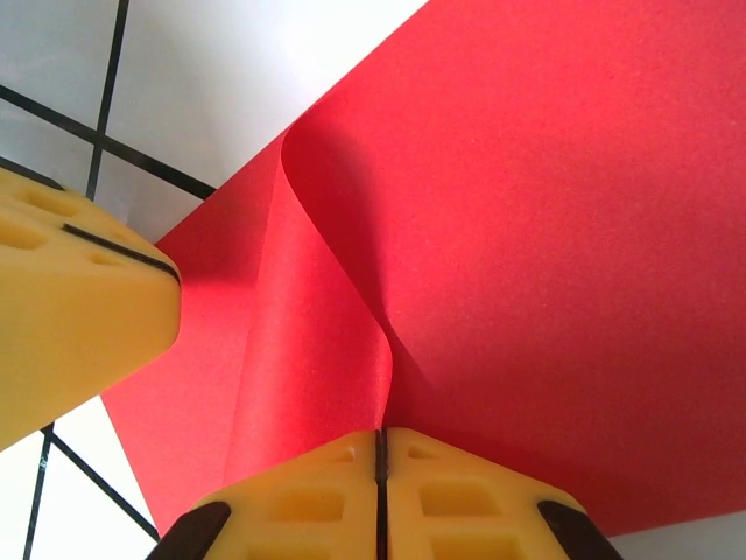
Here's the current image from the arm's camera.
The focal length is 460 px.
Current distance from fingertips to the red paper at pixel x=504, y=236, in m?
0.049 meters

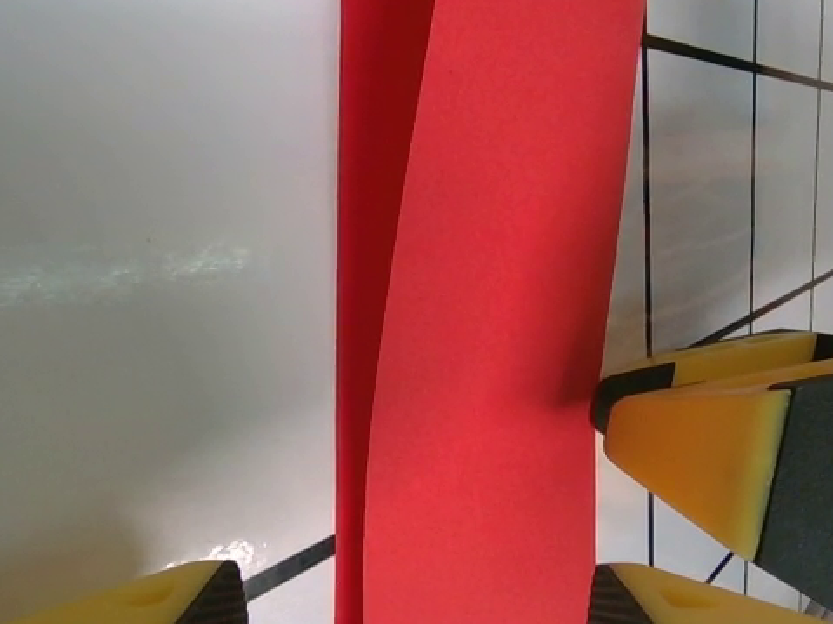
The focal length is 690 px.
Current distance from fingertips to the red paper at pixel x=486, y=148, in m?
0.094 meters

